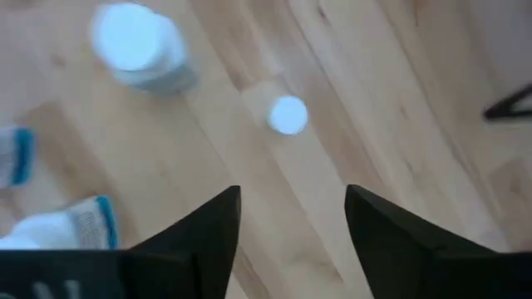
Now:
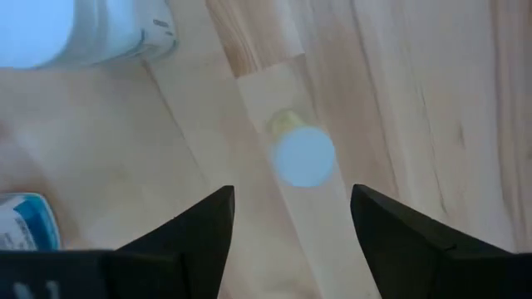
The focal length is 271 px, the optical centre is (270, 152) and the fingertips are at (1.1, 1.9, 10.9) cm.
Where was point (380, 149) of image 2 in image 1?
[347, 127]
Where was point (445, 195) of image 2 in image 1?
[408, 157]
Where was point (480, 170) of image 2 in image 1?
[427, 135]
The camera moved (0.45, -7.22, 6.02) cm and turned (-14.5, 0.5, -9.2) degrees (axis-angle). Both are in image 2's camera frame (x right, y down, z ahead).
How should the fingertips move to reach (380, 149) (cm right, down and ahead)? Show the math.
Match in image 1: (347, 127)
Lens distortion: small
Corrected for the turn = (347, 127) rotated by (14.5, -0.5, 9.2) degrees = (357, 69)
Disparity in y = 69 - 149 = -80 px
Pixels from centre = 69 - 152 = -83 px
Depth = (focal length * move down - pixels from centre * move ahead) / disparity = (271 * (-7.22) - (-83) * 6.02) / (-80) = (-1956.62 - (-499.66)) / (-80) = -1456.96 / (-80) = 18.2 cm
Right of the camera = (x - centre x) * depth / focal length = (380 - 270) * 18.2 / 271 = 7.4 cm
Down from the camera = (y - centre y) * depth / focal length = (149 - 152) * 18.2 / 271 = -0.2 cm
Offset = (right, down, depth) - fingertips = (7.4, -0.2, 18.2) - (1.1, 1.9, 10.9) = (6.3, -2.1, 7.3) cm
Between the fingers? no
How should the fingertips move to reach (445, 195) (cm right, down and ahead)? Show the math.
Match in image 1: (408, 157)
Lens distortion: small
Corrected for the turn = (408, 157) rotated by (14.5, -0.5, 9.2) degrees = (410, 110)
Disparity in y = 110 - 195 = -85 px
Pixels from centre = 110 - 152 = -42 px
Depth = (focal length * move down - pixels from centre * move ahead) / disparity = (271 * (-7.22) - (-42) * 6.02) / (-85) = (-1956.62 - (-252.84)) / (-85) = -1703.78 / (-85) = 20.0 cm
Right of the camera: about 13.1 cm
Down from the camera: about 3.3 cm
Offset = (right, down, depth) - fingertips = (13.1, 3.3, 20.0) - (1.1, 1.9, 10.9) = (12.0, 1.4, 9.1) cm
Between the fingers? no
